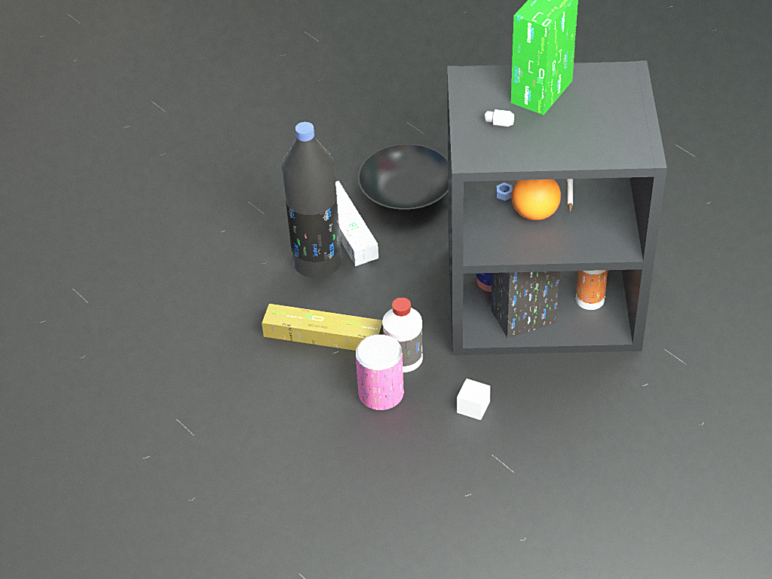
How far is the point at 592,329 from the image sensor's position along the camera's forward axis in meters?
2.551

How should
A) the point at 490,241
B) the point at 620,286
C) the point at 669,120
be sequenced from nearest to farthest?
the point at 490,241, the point at 620,286, the point at 669,120

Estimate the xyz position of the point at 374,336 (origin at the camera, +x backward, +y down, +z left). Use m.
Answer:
(-2.434, 0.076, 0.019)

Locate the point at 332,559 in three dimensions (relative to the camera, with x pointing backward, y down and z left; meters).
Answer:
(-2.279, 0.406, 0.080)

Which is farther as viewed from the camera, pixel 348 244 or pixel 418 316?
pixel 348 244

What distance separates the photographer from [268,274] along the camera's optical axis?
8.826ft

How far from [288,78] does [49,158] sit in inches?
19.88

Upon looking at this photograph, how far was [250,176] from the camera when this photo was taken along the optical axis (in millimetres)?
2866

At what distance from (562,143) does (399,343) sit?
1.429 feet

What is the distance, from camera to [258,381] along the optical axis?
99.30 inches

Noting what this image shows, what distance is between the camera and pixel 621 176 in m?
2.248

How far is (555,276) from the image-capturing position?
2476 millimetres

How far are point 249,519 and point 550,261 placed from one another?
618 millimetres

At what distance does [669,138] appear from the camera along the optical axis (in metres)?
2.899

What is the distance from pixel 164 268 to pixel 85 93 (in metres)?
0.538

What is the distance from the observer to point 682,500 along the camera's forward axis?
2.330 meters

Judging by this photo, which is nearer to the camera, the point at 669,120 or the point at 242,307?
the point at 242,307
